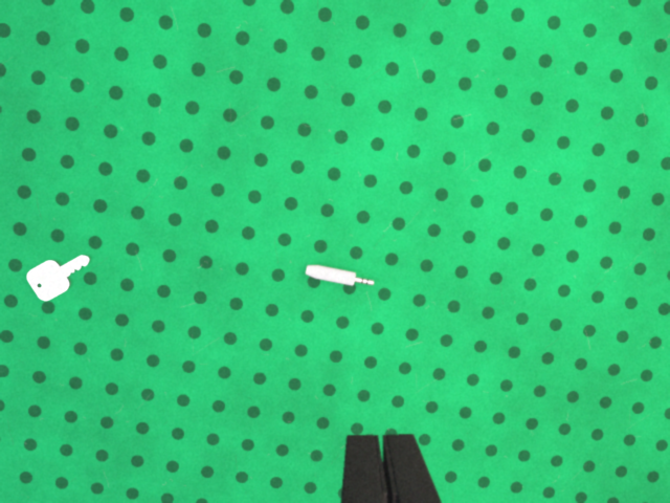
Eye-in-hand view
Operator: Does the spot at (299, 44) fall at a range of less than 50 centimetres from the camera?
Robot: yes
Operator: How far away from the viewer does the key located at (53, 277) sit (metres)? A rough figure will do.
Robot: about 0.40 metres
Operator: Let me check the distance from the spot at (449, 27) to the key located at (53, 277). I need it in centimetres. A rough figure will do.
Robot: about 31 centimetres
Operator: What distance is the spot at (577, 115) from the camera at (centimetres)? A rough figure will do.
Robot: about 40 centimetres
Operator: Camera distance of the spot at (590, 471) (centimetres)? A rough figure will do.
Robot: about 44 centimetres
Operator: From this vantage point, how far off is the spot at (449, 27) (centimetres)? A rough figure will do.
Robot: about 39 centimetres
